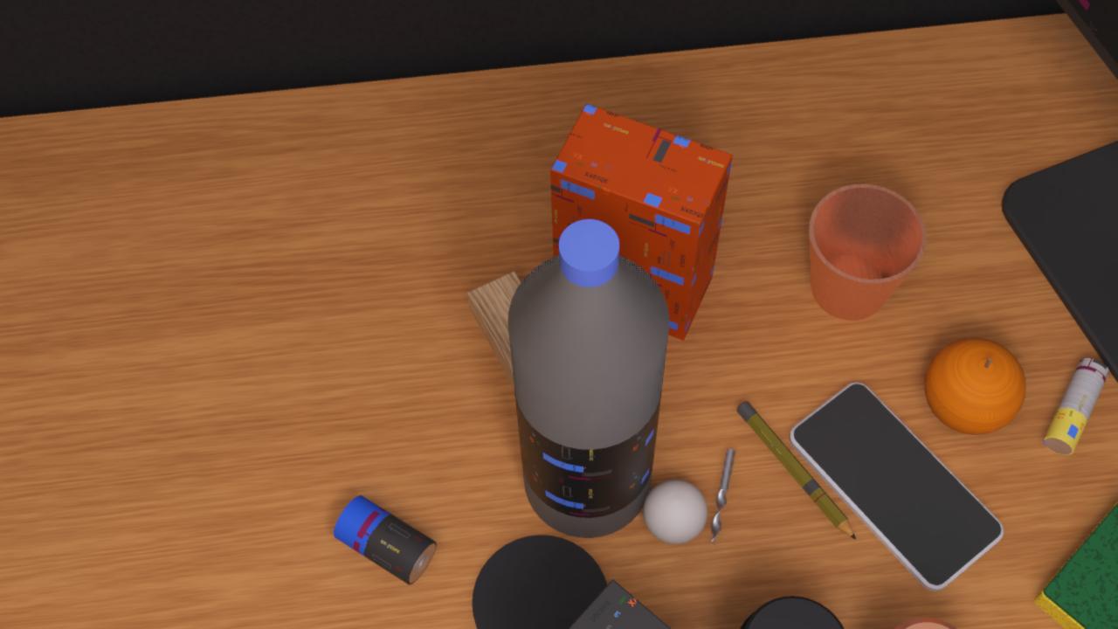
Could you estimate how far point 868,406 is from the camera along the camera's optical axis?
97.2cm

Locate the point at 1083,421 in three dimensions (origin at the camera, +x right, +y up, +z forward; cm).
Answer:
(36.1, -7.4, 95.4)

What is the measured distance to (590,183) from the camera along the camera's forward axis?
34.70 inches

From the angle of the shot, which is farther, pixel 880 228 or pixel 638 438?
pixel 880 228

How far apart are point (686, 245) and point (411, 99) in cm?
32.5

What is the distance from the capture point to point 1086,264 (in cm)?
102.1

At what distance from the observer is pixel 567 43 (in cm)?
113.7

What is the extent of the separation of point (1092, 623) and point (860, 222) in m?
0.315

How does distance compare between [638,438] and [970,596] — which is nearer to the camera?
[638,438]

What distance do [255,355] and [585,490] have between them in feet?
0.953

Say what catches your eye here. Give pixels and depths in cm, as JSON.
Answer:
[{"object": "cup", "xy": [862, 249], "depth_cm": 102.7}, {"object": "battery", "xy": [1076, 406], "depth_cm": 95.5}]

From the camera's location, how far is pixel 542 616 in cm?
90.9

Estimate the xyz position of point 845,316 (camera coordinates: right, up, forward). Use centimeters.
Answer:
(20.8, -0.2, 100.8)

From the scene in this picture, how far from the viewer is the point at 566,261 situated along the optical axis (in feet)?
2.232

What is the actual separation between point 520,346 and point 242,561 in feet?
1.019

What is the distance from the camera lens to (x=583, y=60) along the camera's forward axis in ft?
3.710

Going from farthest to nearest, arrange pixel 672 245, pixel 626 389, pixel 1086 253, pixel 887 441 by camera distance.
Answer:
pixel 1086 253 → pixel 887 441 → pixel 672 245 → pixel 626 389

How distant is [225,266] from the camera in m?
1.043
